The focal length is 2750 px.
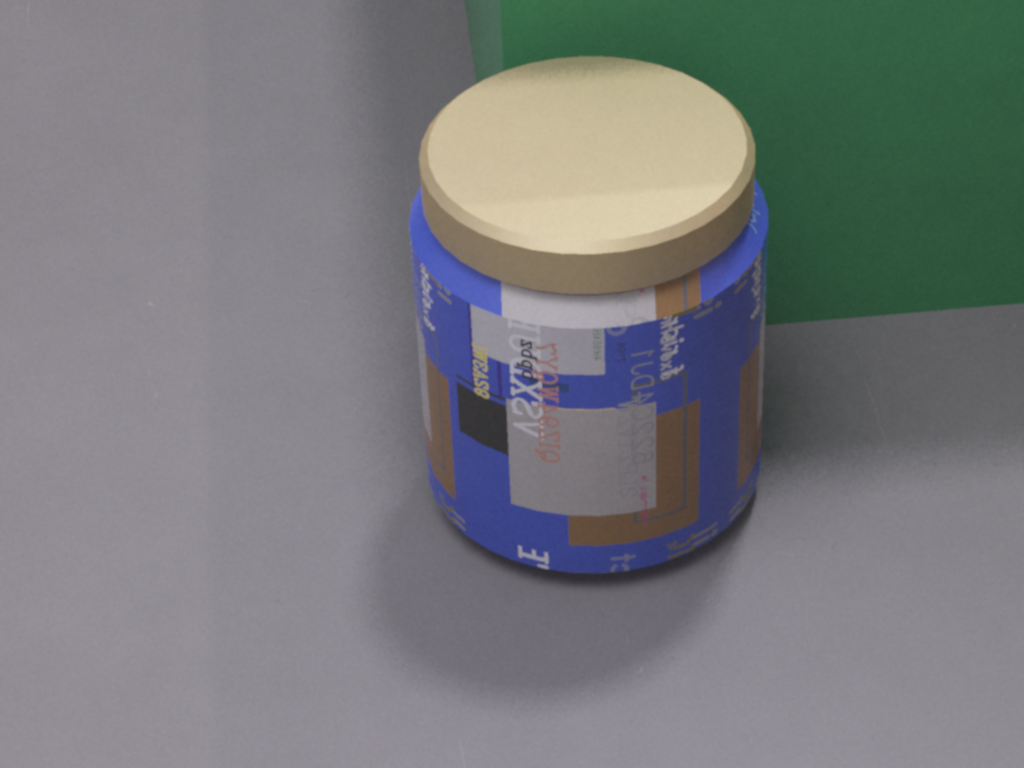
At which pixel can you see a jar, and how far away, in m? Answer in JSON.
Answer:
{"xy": [590, 313], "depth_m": 0.601}

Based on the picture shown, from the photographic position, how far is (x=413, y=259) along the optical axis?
2.065 ft

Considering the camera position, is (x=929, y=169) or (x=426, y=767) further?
(x=929, y=169)

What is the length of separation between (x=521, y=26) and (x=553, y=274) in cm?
8.9

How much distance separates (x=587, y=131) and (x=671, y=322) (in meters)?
0.051

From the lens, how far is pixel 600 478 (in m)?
0.629

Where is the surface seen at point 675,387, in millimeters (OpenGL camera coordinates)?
(37, -1, -617)

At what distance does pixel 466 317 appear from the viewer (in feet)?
2.010

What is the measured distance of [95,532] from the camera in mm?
674

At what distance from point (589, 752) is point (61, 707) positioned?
0.122 metres

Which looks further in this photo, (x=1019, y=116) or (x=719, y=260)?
(x=1019, y=116)

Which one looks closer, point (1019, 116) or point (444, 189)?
point (444, 189)

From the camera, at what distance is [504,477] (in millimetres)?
637

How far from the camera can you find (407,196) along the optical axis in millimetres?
776

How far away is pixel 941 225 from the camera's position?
2.331 ft

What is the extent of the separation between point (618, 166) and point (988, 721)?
0.149 metres

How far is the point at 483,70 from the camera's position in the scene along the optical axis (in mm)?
767

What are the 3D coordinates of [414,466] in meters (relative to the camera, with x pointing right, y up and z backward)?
(-0.024, -0.021, -0.689)
